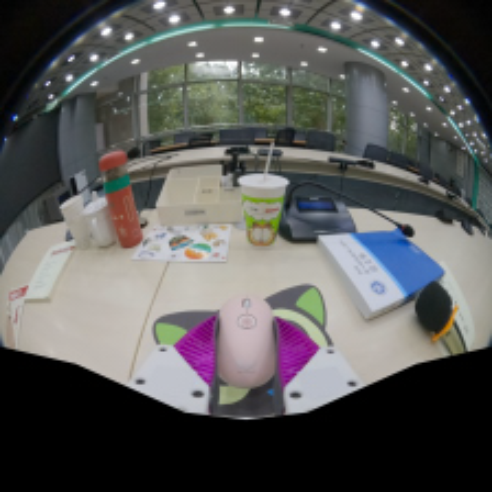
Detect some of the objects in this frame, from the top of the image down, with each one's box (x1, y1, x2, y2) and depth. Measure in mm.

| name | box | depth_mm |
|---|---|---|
| red thermos bottle | [99, 152, 143, 248] | 332 |
| black conference microphone | [327, 156, 376, 169] | 1368 |
| beige storage box | [156, 165, 242, 226] | 475 |
| white paper cup | [239, 174, 290, 246] | 314 |
| black conference microphone | [286, 180, 415, 237] | 360 |
| white mug | [83, 198, 116, 246] | 336 |
| paper booklet | [132, 224, 231, 264] | 408 |
| blue and white book | [318, 228, 444, 318] | 279 |
| cat-shaped mouse pad | [154, 286, 332, 417] | 266 |

